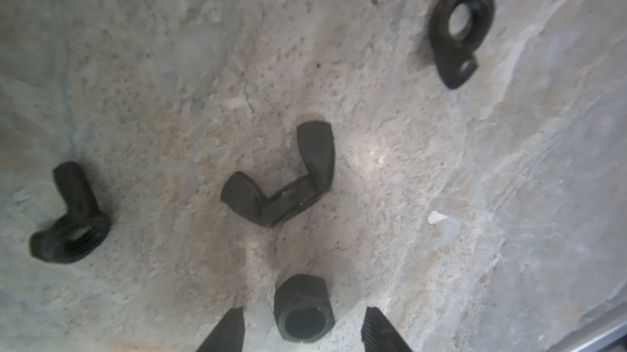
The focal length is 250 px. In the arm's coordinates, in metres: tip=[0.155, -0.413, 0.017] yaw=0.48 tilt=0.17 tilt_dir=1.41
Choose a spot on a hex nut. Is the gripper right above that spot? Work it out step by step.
Hex nut: at (302, 306)
Spot straight below the gripper: (306, 315)
Offset right in the picture ~ -0.002 m
Offset up in the picture ~ 0.008 m
Picture right, in the arm's axes = (cos(yaw), sin(yaw)) = (cos(0.48), sin(0.48)) = (0.887, 0.462)
Picture up, in the arm's axes = (-sin(yaw), cos(yaw)) = (-0.462, 0.887)
Move = offset right * picture right + offset up * picture up = -0.002 * (0.887, 0.462) + 0.008 * (-0.462, 0.887) = (-0.005, 0.006) m
New position = tip + move = (0.155, -0.413) + (-0.005, 0.006) = (0.150, -0.407) m
Distance to move = sqrt((-0.005)**2 + 0.006**2) = 0.008 m
Lined up (within 0.02 m)? 0.008 < 0.02, so yes
